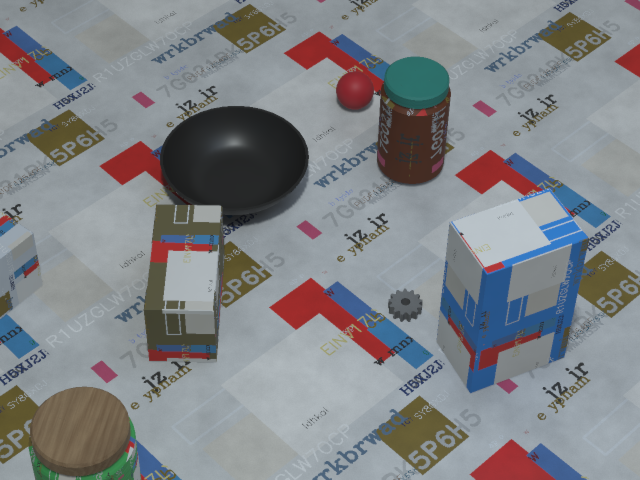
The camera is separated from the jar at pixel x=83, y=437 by 4 ft.
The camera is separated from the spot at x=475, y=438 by 4 ft.
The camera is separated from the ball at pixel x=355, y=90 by 5 ft.
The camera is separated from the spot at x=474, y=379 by 5 ft.
